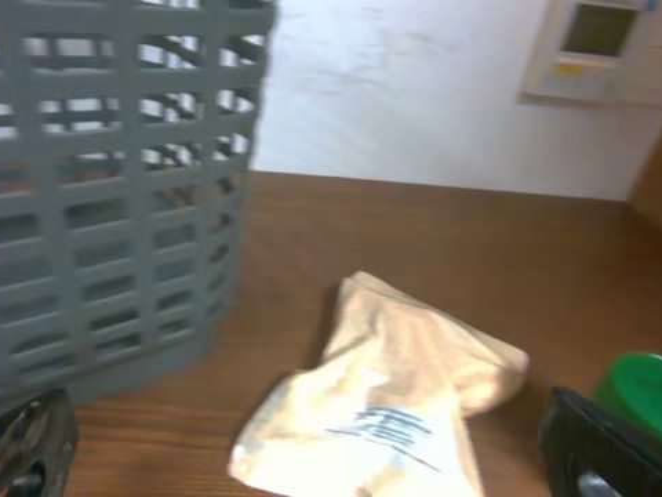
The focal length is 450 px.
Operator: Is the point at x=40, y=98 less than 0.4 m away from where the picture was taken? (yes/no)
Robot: Yes.
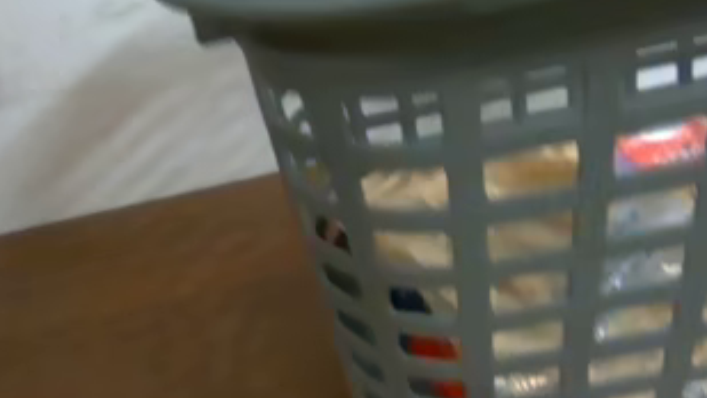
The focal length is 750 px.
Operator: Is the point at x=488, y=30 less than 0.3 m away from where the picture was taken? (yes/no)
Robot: Yes.
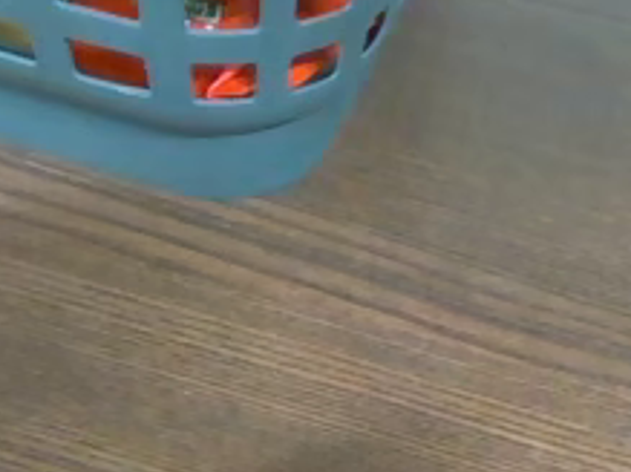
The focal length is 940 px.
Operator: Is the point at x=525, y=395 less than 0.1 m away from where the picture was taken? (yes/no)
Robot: No.
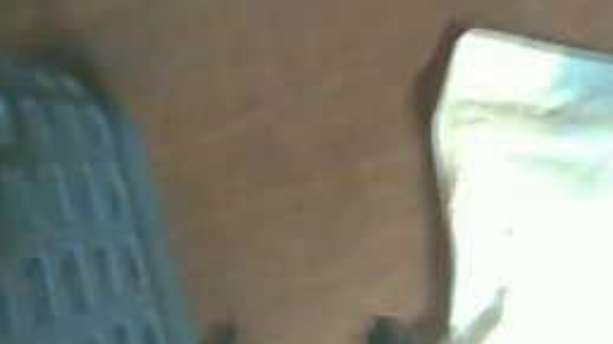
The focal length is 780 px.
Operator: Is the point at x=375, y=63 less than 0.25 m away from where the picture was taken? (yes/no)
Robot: No.
